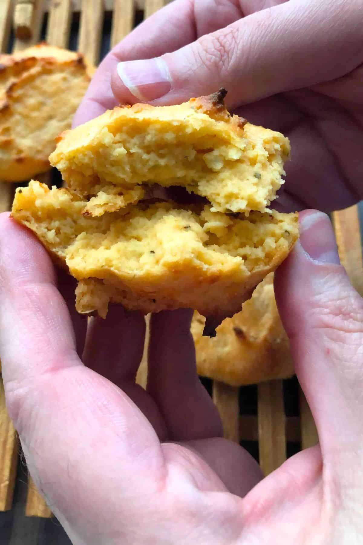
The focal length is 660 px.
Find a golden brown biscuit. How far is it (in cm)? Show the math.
Position in the image: (158, 251)
Edge pixels: (12, 214), (277, 264)
Size in pixels = √((277 − 12)² + (264 − 214)²) = 270 px
Real size ≈ 7.0 cm
Depth = focal length × real size / size in pixels = 660 × 7.0 / 270 = 17.1 cm
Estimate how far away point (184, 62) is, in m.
0.192
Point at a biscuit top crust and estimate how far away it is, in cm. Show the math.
Position in the image: (174, 154)
Edge pixels: (55, 151), (287, 157)
Size in pixels = √((287 − 55)² + (157 − 151)²) = 232 px
Real size ≈ 5.9 cm
Depth = focal length × real size / size in pixels = 660 × 5.9 / 232 = 16.8 cm
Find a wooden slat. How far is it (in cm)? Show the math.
Position in the image: (271, 426)
Edge pixels: (271, 380), (271, 471)
Size in pixels = 471 − 380 = 91 px
Real size ≈ 3.3 cm
Depth = focal length × real size / size in pixels = 660 × 3.3 / 91 = 23.9 cm
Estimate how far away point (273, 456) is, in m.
0.238
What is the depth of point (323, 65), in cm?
19.8
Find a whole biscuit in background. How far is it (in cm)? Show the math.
Position in the image: (245, 343)
Edge pixels: (202, 375), (279, 316)
Size in pixels = √((279 − 202)² + (375 − 316)²) = 97 px
Real size ≈ 3.6 cm
Depth = focal length × real size / size in pixels = 660 × 3.6 / 97 = 24.5 cm
